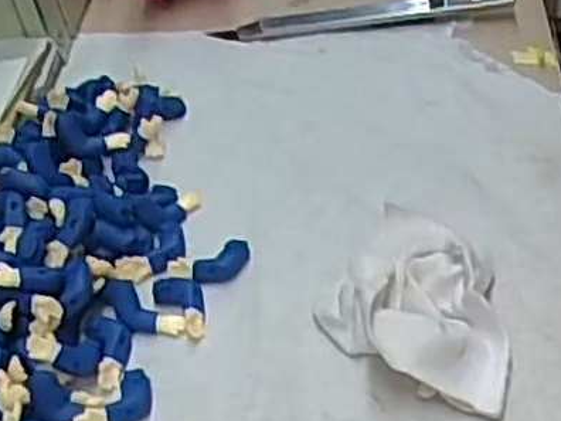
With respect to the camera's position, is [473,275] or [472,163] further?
[472,163]

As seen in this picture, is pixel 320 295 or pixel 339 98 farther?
pixel 339 98

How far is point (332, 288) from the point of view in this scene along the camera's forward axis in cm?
31.1

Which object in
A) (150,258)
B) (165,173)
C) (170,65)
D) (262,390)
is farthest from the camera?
(170,65)

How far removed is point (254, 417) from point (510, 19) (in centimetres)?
22.4

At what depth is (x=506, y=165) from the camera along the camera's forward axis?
0.348 metres

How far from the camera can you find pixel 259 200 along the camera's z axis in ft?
1.163

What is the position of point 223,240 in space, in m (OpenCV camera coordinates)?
(-0.020, 0.011, 0.340)

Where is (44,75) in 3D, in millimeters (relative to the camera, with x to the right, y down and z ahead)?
(-102, -58, 415)

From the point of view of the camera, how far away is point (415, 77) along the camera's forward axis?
393mm

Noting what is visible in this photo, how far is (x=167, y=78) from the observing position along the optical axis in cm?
41.4

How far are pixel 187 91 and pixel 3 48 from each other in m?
0.083

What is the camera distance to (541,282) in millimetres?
306

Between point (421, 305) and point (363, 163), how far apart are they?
82mm

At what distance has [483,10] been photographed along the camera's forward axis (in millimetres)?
414

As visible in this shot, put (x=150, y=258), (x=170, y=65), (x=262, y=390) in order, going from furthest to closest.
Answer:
(x=170, y=65)
(x=150, y=258)
(x=262, y=390)

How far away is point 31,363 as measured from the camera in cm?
29.1

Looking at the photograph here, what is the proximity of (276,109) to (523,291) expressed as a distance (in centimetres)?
13.7

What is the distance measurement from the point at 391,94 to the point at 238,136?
65 millimetres

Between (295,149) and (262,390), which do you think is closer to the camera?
(262,390)

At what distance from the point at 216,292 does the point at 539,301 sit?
0.108 m

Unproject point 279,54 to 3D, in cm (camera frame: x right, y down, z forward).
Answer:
(0.0, -6.8, 42.0)

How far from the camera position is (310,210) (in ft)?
1.133
